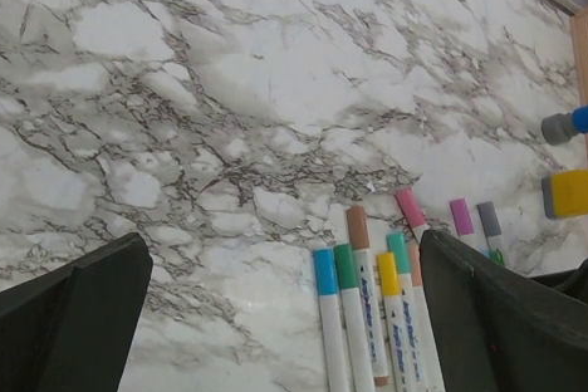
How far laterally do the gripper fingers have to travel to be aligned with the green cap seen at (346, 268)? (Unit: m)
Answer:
0.034 m right
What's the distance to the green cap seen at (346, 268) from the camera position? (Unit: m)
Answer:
about 0.335 m
